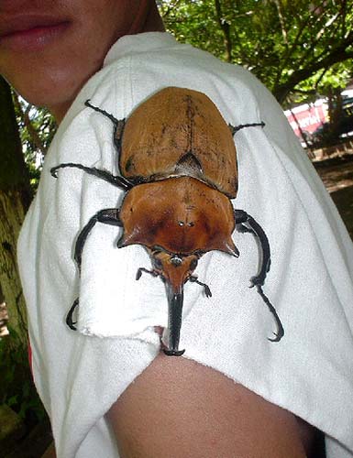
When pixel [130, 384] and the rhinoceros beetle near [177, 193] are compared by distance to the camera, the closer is pixel [130, 384].
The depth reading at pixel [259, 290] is 0.245 m.
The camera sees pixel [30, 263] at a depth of 0.291 m.
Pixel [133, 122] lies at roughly 0.267 m from the camera.
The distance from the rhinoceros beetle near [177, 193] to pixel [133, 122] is 0.039 m.
